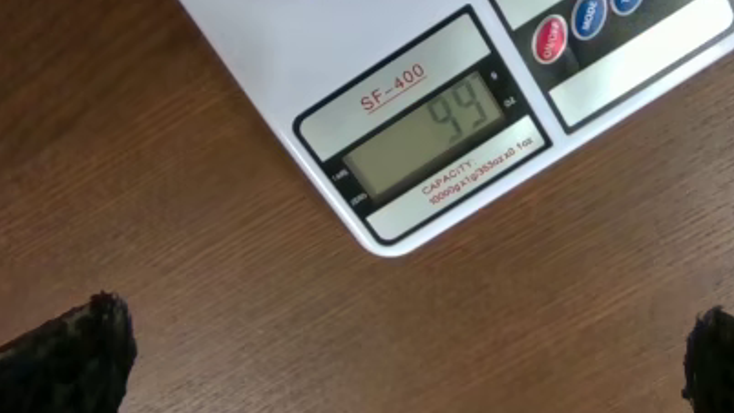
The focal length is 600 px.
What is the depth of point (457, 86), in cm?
19.2
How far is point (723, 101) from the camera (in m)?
0.215
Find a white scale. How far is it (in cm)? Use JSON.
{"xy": [439, 57], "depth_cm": 18.8}
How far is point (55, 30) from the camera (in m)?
0.203
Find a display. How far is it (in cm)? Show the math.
Position in the image: (442, 125)
Edges: (357, 178), (491, 93)
Size in pixels = √((491 − 357)² + (178 − 93)²) = 159 px
True size ≈ 5.2 cm
Distance from the camera = focal length × true size / size in pixels = 600 × 5.2 / 159 = 19.6 cm
